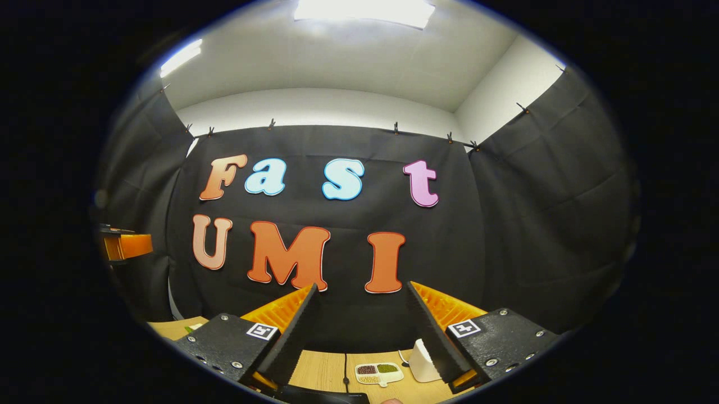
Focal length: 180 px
### At what distance from the camera does the point at <497, 276> appear in cm? Reply in plain English.
Along the camera's viewing axis, the point at <497, 276> is 58.9 cm out.

### More than 350 cm between the camera and the point at <435, 132>? Reply YES or NO.
NO.

### What distance is the point at <462, 166> from the camera at in cm? Reply in plain English.
The point at <462, 166> is at a depth of 87.3 cm.

### What is the distance between the camera and the point at <297, 217> in cm? Reply in plain English.
The point at <297, 217> appears at a camera distance of 65.6 cm.

### Looking at this photo, is the point at <361, 304> farther from the camera than the point at <380, 97>? Reply YES or NO.
NO.

### Please verify whether the lens is less than 29 cm from the point at <422, 229>. Reply YES or NO.
NO.

